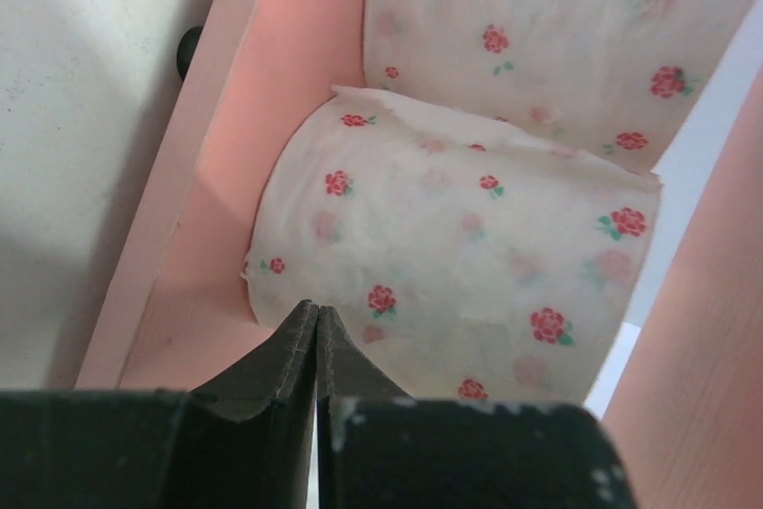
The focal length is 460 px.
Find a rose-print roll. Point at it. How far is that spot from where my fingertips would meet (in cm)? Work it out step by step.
Where the fingertips would meet: pixel (317, 312), depth ≈ 14.9 cm
Rose-print roll: pixel (449, 227), depth ≈ 14.1 cm
Ahead = object depth − fingertip depth = 14.1 − 14.9 = -0.8 cm
Right of the fingertips ≈ 4.1 cm
Down from the fingertips ≈ -2.7 cm
Distance = √(ahead² + right² + down²) = √((-0.8)² + 4.1² + (-2.7)²) = 5.0 cm
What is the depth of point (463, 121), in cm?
15.3
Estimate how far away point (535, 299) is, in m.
0.13
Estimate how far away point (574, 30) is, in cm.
14.0
